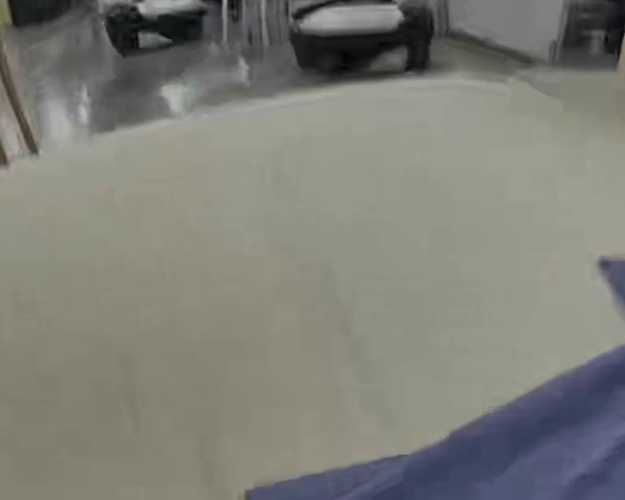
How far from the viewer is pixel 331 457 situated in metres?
0.221

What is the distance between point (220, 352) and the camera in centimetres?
28.5

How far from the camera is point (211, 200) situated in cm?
44.2

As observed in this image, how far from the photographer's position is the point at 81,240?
40.6cm

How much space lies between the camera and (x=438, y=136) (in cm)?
54.0

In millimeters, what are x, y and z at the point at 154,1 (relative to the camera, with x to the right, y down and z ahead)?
(-1135, -1741, 2853)

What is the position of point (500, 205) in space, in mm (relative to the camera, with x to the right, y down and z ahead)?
(176, -45, 410)

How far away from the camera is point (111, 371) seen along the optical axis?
0.278 metres

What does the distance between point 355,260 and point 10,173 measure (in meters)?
0.518

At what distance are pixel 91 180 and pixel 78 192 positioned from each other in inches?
1.10

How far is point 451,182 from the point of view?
0.445 meters

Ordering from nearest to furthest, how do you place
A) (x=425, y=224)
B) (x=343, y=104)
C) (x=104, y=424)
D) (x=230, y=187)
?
(x=104, y=424)
(x=425, y=224)
(x=230, y=187)
(x=343, y=104)

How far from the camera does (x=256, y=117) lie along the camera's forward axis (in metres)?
0.622

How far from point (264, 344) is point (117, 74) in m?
3.082

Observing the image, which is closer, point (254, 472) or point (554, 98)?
point (254, 472)

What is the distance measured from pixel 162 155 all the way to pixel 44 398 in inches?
13.63

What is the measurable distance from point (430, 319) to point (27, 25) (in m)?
8.068

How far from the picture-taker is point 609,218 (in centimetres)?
39.1

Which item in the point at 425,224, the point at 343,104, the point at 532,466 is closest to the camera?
the point at 532,466

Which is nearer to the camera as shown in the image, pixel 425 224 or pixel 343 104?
pixel 425 224

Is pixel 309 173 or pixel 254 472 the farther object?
pixel 309 173

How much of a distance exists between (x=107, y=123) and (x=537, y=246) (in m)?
2.125

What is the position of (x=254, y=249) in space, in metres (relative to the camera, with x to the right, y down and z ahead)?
(-0.047, -0.001, 0.372)
